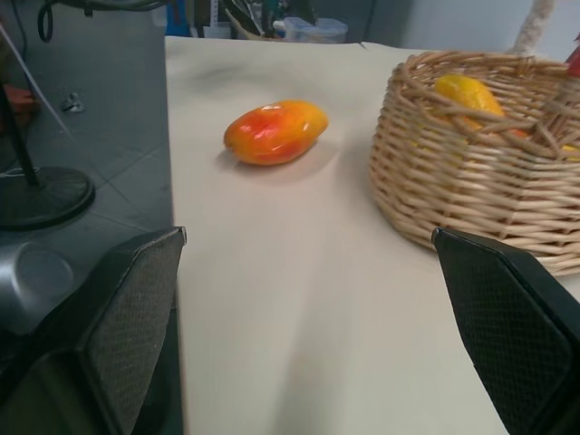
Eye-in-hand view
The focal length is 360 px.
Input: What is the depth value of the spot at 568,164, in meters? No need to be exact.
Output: 0.19 m.
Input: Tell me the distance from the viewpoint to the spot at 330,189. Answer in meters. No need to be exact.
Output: 0.32 m.
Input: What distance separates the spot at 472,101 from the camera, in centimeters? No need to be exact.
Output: 28 cm.
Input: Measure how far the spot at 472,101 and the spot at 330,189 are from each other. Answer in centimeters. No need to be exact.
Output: 13 cm.
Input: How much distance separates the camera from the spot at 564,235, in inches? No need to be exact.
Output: 8 in.
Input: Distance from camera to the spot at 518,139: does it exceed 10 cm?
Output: Yes.
